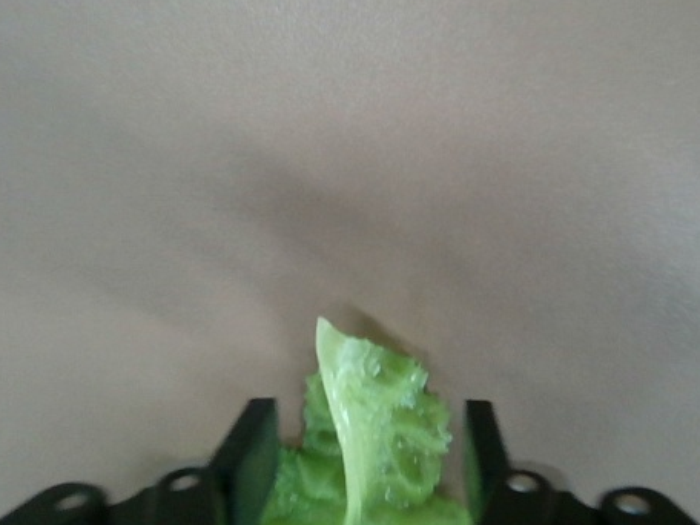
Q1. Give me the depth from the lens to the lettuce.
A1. roughly 0.206 metres

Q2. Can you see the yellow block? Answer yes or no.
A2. no

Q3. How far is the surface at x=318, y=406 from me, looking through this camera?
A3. roughly 0.214 metres

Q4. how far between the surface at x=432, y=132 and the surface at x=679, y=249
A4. roughly 0.094 metres

